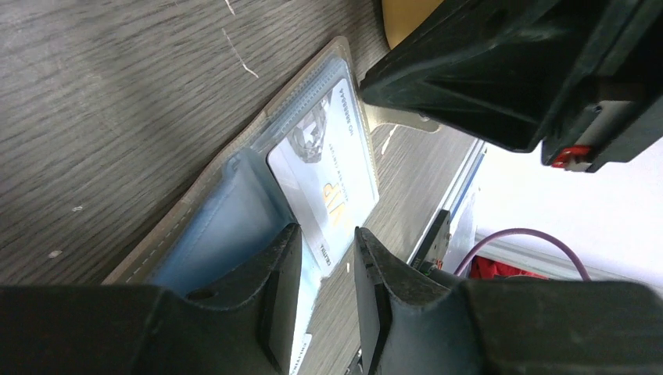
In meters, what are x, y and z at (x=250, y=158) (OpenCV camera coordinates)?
(-0.030, -0.011, 0.124)

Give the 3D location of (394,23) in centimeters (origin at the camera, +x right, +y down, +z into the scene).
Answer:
(3.2, -8.4, 17.0)

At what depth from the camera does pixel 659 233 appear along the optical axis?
48.8 centimetres

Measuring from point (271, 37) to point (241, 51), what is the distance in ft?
0.05

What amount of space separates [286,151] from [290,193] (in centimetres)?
1.8

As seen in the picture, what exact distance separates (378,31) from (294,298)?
14.3cm

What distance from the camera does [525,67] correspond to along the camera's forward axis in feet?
0.37

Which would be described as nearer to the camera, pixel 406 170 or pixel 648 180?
pixel 406 170

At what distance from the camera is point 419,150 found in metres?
0.28

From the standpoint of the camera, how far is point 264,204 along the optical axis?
0.439ft

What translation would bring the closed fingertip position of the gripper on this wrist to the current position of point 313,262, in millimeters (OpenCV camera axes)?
(-6, 18, 19)

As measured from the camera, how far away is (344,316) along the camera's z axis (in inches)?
9.33

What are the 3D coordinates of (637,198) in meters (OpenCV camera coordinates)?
(0.436, 0.012, 0.475)

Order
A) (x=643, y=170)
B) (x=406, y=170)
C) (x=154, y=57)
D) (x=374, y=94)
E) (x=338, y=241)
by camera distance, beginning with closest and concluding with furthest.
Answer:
(x=154, y=57) < (x=374, y=94) < (x=338, y=241) < (x=406, y=170) < (x=643, y=170)

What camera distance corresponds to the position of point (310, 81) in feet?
0.46

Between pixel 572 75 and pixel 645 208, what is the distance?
546 millimetres

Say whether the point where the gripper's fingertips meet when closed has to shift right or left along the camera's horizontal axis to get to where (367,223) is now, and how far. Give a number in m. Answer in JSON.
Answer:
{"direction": "right", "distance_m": 0.027}

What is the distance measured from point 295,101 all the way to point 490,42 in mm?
72

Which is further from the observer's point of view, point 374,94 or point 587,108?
point 374,94

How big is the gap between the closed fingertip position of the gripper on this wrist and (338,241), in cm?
3.6

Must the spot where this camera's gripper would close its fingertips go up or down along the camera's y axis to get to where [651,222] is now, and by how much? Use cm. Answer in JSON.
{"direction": "down", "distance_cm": 2.9}

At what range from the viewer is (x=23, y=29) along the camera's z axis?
2.64 inches

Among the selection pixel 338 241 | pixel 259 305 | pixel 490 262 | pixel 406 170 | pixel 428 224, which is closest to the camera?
pixel 259 305

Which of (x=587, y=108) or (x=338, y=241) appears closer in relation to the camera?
(x=587, y=108)

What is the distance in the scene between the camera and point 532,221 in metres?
0.60

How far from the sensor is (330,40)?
14.9cm

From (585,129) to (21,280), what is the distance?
156 mm
